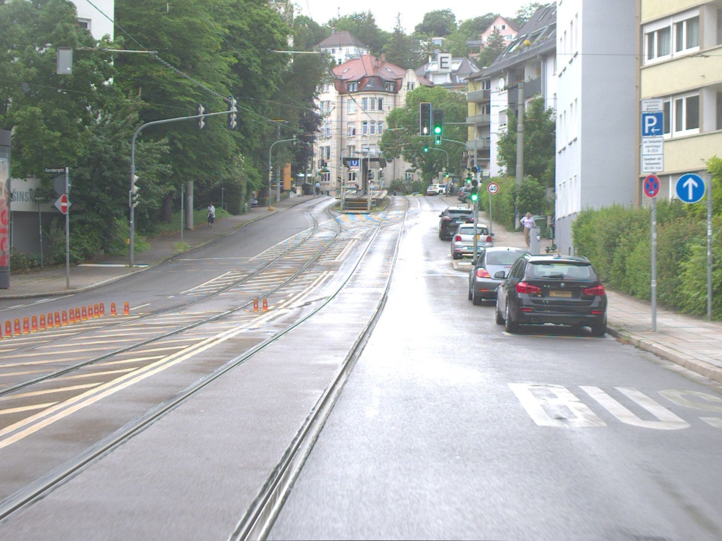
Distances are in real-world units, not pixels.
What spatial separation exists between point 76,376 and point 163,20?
5944 cm

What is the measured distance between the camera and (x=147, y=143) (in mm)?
64673

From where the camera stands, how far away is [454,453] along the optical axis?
1116 cm

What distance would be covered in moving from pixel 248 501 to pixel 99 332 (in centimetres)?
1793

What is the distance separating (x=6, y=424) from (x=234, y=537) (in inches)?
214

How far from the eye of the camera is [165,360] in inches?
772

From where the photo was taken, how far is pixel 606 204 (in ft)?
180

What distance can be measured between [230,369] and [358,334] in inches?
274

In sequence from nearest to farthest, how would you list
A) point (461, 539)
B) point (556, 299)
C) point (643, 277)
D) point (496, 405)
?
1. point (461, 539)
2. point (496, 405)
3. point (556, 299)
4. point (643, 277)

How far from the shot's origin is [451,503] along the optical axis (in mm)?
9043

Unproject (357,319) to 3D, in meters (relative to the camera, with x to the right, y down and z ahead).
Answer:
(-0.07, 0.94, 29.61)

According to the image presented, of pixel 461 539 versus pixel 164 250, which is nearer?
pixel 461 539

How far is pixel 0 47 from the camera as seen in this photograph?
153 feet

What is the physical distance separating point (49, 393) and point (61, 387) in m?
0.45

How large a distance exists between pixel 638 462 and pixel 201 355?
10.4m

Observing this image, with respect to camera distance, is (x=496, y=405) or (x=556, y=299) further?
(x=556, y=299)

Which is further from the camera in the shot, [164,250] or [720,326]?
[164,250]

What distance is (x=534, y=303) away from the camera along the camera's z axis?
27233mm

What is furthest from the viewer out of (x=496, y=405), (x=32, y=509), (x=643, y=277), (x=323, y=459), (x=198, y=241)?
(x=198, y=241)

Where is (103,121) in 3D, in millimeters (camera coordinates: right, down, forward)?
(-9692, -5561, 58113)

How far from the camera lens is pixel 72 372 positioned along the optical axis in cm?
1849

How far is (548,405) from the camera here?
48.6ft

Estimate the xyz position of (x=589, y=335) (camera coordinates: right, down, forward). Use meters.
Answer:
(3.98, 1.12, 26.88)
